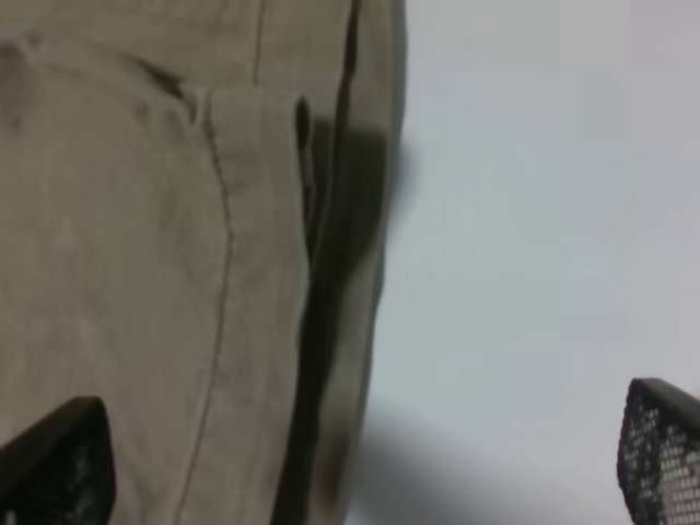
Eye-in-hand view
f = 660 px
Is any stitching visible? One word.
Yes
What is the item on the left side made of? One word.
Fabric
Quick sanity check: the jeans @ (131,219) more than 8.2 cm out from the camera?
Yes
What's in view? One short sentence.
A folded brownish khaki cloth item with seams, a pale surface, and two dark textured gripper fingertips.
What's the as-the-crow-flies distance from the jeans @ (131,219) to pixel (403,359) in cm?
Estimated: 8.1 cm.
